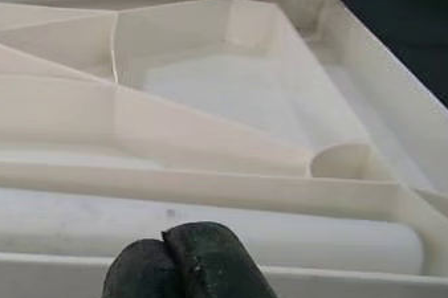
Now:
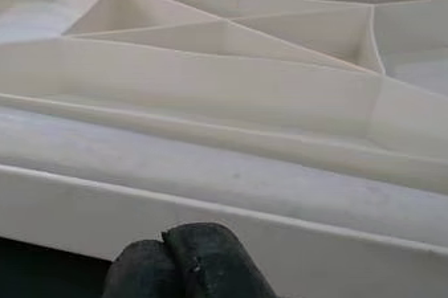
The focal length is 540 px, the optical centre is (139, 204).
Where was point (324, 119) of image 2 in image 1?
[58, 129]
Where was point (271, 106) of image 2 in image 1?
[4, 120]
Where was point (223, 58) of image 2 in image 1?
out of view
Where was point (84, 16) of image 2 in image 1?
out of view
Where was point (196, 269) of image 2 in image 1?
on the gripper
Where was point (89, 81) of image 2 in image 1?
out of view
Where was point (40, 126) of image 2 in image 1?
out of view
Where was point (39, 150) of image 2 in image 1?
out of view
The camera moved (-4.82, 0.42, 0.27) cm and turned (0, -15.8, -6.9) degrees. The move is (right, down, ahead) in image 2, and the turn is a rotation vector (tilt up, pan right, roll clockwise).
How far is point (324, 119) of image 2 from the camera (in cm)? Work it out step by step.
Match in image 1: (58, 129)
Lens distortion: small
Corrected for the turn = (58, 129) rotated by (0, 15.8, 6.9) degrees = (217, 129)
Disparity in x = 217 − 324 = -107 px
Pixels from centre = 217 − 139 = 78 px
Depth = (focal length × move right − pixels from centre × move ahead) / disparity = (540 × (-4.82) − 78 × 0.27) / (-107) = (-2602.8 − 21.06) / (-107) = -2623.86 / (-107) = 24.5 cm
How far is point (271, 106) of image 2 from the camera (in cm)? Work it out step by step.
Match in image 1: (4, 120)
Lens distortion: small
Corrected for the turn = (4, 120) rotated by (0, 15.8, 6.9) degrees = (166, 116)
Disparity in x = 166 − 271 = -105 px
Pixels from centre = 166 − 139 = 27 px
Depth = (focal length × move right − pixels from centre × move ahead) / disparity = (540 × (-4.82) − 27 × 0.27) / (-105) = (-2602.8 − 7.29) / (-105) = -2610.09 / (-105) = 24.9 cm
